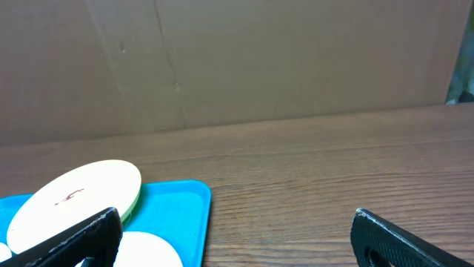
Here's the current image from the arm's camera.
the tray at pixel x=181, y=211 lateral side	left
